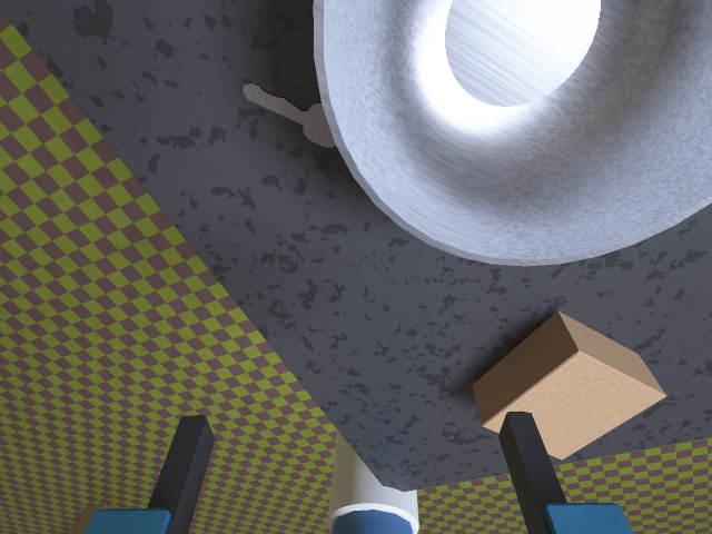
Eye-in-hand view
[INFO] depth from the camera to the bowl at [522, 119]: 190 mm
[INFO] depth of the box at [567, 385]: 246 mm
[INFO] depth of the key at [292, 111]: 197 mm
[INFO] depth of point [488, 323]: 268 mm
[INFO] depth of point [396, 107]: 176 mm
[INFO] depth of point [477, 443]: 344 mm
